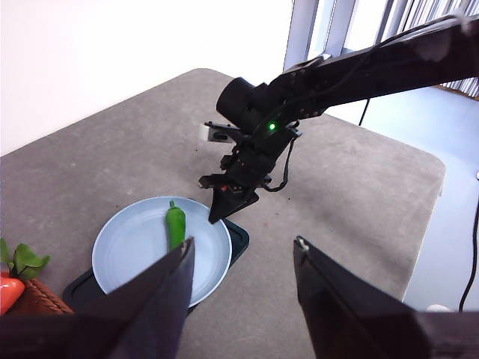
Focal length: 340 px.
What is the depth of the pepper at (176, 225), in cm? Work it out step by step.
Real size: about 3.3 cm
Endpoints: (165, 225), (185, 225)
Size in pixels = 185 - 165 = 20 px
Distance from the camera = focal length * real size / size in pixels = 340 * 3.3 / 20 = 56.1 cm
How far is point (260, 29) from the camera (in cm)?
131.7
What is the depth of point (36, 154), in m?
0.714
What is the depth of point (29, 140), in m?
0.738
